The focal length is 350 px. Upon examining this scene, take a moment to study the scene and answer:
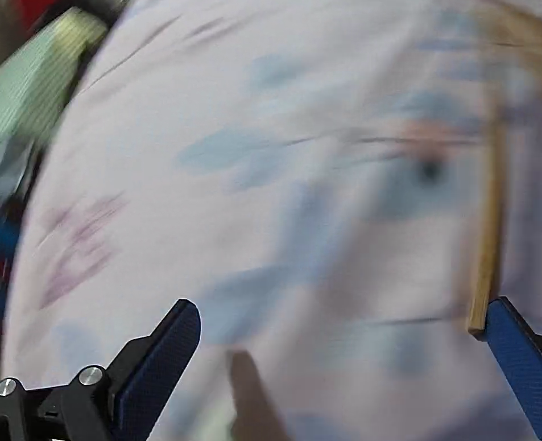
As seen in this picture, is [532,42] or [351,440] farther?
[532,42]

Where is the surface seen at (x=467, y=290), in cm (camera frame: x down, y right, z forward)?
(2.6, 6.8, 10.8)

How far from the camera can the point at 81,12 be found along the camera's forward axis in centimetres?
169.3

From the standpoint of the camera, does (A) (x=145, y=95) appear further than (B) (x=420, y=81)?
Yes

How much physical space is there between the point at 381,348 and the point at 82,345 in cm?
14.2

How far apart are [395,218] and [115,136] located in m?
0.19

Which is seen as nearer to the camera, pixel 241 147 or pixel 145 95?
pixel 241 147

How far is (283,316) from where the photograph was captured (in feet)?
0.42

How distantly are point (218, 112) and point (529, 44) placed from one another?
0.20 meters

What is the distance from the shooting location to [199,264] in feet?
0.49

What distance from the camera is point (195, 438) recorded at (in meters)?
0.12

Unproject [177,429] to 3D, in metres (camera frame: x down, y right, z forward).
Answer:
(0.082, -0.041, 0.119)

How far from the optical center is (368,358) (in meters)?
0.11

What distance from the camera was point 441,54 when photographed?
0.548ft

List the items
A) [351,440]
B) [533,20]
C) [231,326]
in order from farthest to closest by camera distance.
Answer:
[533,20] > [231,326] > [351,440]

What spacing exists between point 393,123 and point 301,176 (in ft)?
0.17

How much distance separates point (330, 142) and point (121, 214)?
0.12 meters

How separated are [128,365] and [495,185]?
14.6 cm

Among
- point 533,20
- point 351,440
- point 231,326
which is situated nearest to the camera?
point 351,440

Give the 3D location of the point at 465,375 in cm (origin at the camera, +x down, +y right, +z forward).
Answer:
(5.3, 6.2, 9.5)

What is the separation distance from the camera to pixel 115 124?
22.7 cm

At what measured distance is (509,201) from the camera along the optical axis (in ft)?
0.38

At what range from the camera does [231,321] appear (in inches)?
5.28
